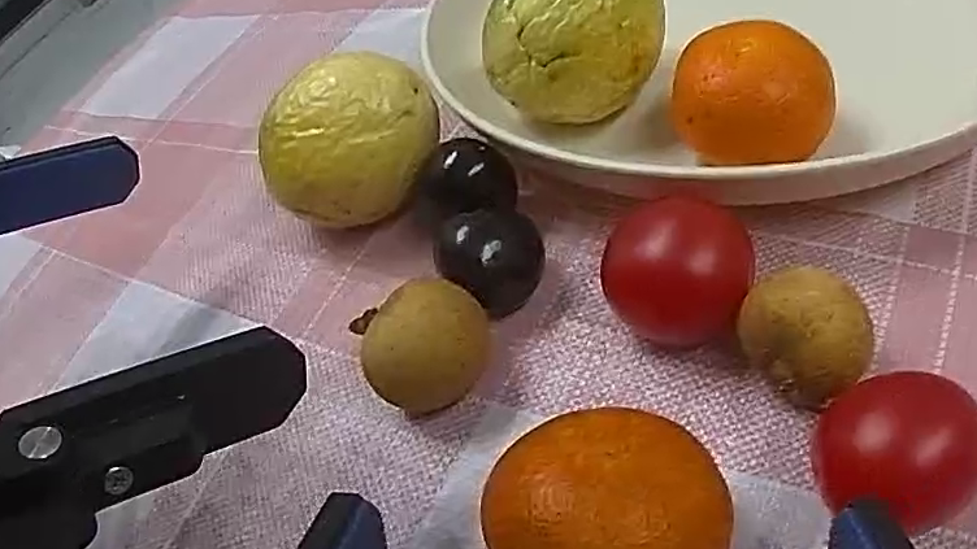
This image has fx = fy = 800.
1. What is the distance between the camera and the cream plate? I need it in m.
0.223
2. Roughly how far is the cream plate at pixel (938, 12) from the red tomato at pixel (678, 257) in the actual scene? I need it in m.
0.143
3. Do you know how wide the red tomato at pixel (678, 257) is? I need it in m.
0.029
